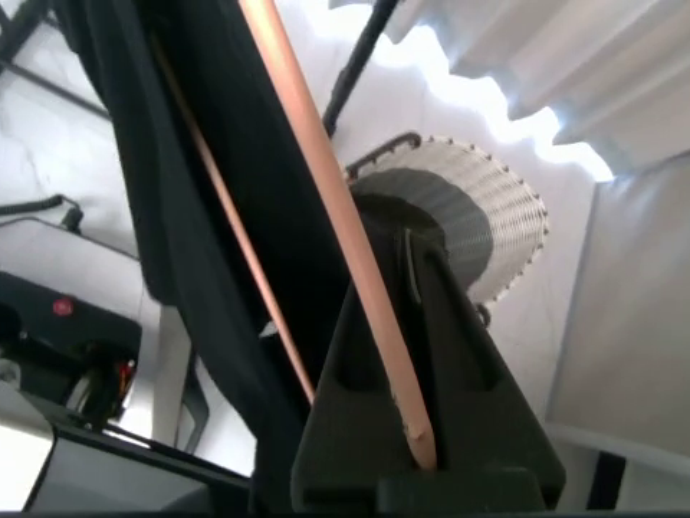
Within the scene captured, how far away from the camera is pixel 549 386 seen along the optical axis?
4.219ft

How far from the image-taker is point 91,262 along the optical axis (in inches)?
32.29

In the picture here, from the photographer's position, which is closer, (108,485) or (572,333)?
(108,485)

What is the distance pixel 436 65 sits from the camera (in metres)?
1.32

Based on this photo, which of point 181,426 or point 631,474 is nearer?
point 181,426

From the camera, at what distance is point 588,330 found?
1260mm

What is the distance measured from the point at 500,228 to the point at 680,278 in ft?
1.75

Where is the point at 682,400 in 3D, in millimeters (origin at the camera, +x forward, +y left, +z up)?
(974, -727, -305)

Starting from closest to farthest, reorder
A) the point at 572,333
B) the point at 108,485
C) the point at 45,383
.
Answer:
the point at 108,485, the point at 45,383, the point at 572,333

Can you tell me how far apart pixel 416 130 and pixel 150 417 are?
95.4 centimetres

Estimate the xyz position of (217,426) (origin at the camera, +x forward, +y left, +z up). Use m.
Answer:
(1.069, 0.290, -0.382)

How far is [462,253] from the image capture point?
1.04 meters

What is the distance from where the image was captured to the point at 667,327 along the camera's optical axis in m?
1.07

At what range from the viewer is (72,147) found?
105.2 cm

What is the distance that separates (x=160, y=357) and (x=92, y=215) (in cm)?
43.3

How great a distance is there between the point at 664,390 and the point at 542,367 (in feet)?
1.03

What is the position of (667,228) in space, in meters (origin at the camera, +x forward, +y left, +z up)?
(1.180, -0.841, 0.081)

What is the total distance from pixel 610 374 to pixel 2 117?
154.0cm

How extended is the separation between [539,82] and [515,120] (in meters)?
0.14

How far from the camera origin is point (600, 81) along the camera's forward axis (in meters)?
1.13

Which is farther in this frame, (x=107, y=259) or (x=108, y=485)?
(x=107, y=259)

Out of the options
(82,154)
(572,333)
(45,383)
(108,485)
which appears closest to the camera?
(108,485)

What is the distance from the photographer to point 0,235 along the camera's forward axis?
2.590 feet
